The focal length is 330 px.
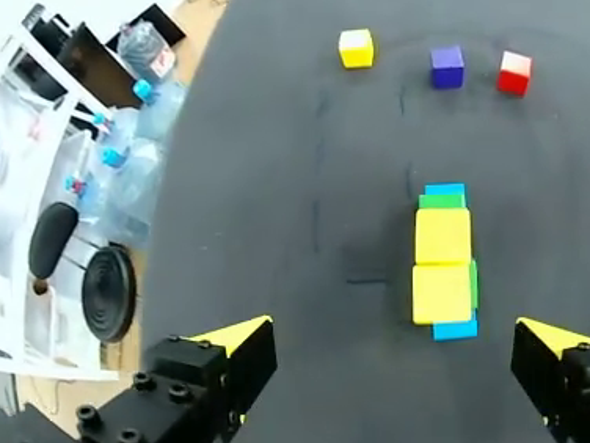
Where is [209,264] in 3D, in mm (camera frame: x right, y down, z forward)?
(-89, 44, 330)

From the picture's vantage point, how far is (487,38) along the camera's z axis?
0.950 feet

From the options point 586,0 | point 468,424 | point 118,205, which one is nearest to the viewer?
point 468,424

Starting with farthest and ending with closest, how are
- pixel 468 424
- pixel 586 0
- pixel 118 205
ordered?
pixel 118 205, pixel 586 0, pixel 468 424

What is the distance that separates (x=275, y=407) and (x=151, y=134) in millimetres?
1105

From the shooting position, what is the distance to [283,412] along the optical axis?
0.840 ft

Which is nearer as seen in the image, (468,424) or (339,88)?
(468,424)

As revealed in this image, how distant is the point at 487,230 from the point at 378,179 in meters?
0.105

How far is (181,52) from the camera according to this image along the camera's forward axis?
1.868 m

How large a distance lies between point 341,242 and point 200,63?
1.209 feet

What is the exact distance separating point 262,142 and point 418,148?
16.5cm

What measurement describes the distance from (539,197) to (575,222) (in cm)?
4.0

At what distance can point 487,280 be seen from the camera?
223 mm

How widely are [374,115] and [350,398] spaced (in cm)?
26.1

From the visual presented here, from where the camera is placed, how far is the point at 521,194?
0.229m

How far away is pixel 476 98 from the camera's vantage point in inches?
10.73

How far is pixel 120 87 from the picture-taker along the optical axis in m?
1.524

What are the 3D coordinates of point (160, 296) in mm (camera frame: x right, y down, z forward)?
(-155, 82, 345)

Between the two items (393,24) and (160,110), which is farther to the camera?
(160,110)

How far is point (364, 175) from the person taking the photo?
0.293 meters

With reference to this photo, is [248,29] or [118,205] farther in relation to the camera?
[118,205]

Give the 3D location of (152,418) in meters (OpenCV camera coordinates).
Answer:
(-0.034, 0.041, 0.057)

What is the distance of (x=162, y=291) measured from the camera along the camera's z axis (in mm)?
346
